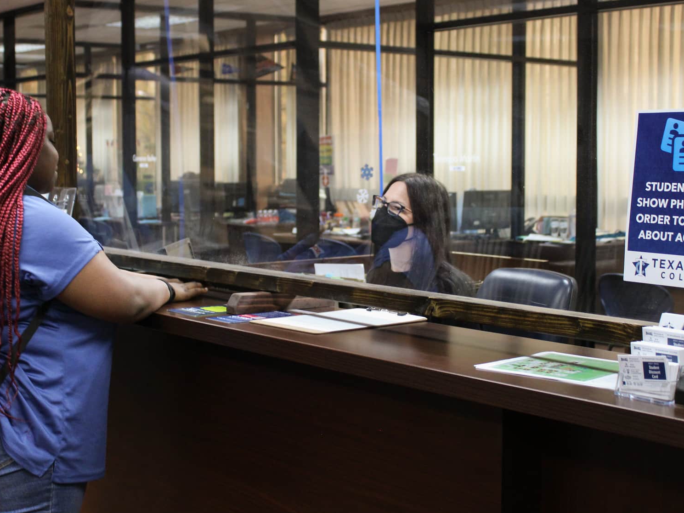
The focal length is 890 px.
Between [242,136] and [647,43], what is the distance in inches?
132

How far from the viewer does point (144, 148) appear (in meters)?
6.44

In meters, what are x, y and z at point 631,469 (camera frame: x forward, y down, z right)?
(1.51, 0.36, 0.49)

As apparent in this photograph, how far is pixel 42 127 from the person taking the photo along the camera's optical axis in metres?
1.84

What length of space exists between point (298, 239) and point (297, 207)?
2.12ft

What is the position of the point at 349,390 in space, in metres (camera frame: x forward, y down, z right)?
(1.86, 0.28, 0.02)

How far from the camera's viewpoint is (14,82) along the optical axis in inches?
395

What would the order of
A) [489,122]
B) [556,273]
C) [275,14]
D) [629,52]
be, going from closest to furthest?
[556,273], [629,52], [489,122], [275,14]

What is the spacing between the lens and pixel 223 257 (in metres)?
3.02

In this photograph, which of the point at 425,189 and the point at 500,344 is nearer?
the point at 500,344

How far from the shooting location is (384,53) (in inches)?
134

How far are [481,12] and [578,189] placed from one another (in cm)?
73

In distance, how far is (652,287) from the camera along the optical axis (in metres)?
1.69

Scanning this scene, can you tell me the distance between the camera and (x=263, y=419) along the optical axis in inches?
81.8

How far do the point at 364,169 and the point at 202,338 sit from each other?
3627 millimetres

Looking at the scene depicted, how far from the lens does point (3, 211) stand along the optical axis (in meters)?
1.71

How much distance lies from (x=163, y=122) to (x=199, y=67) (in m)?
0.67

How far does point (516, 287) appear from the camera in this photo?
2.36m

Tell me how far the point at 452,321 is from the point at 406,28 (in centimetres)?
100

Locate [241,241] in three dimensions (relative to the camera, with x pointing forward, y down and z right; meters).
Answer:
(3.79, -0.06, -0.43)

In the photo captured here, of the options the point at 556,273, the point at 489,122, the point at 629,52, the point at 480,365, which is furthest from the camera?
the point at 489,122

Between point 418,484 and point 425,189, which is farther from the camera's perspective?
point 425,189

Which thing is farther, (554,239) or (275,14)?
(275,14)
